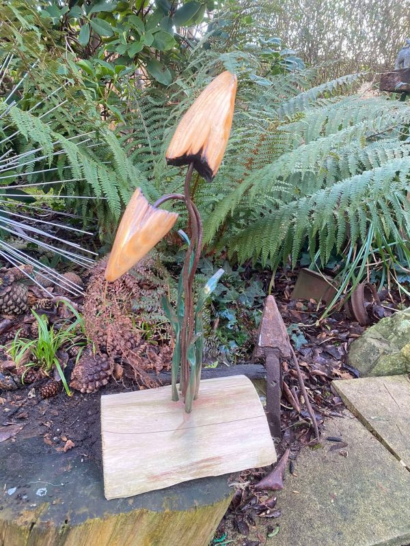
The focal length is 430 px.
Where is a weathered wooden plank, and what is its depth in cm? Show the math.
Location: (182, 435)
Edges: (102, 450), (265, 420)
Size in pixels = √((265 - 102)² + (450 - 420)²) = 166 px
True size ≈ 24.3 cm
Depth = focal length × true size / size in pixels = 430 × 24.3 / 166 = 62.9 cm
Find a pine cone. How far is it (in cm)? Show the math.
Location: (91, 372)
Edges: (72, 388), (108, 357)
Size in pixels = √((108 - 72)² + (388 - 357)²) = 48 px
True size ≈ 8.6 cm
Depth = focal length × true size / size in pixels = 430 × 8.6 / 48 = 77.0 cm
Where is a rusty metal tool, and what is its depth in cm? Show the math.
Location: (272, 358)
Edges: (270, 295), (275, 436)
Size in pixels = √((275 - 270)² + (436 - 295)²) = 141 px
True size ≈ 25.7 cm
Depth = focal length × true size / size in pixels = 430 × 25.7 / 141 = 78.4 cm
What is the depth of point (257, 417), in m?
0.676
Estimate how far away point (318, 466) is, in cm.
85.6
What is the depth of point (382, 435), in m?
0.938
